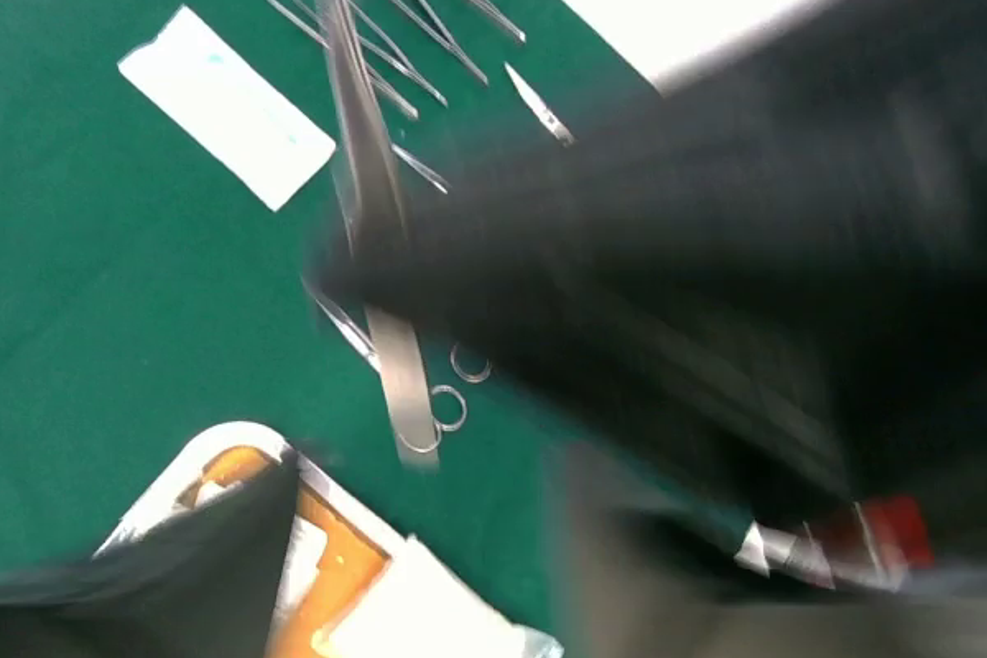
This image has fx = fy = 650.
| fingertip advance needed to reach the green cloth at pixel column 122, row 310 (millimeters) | 194 |
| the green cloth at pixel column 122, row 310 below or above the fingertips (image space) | above |
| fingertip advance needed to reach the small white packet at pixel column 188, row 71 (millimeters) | 325 |
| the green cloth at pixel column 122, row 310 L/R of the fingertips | left |
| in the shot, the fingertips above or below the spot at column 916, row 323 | below |
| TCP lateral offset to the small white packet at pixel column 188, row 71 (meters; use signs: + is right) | -0.171 |
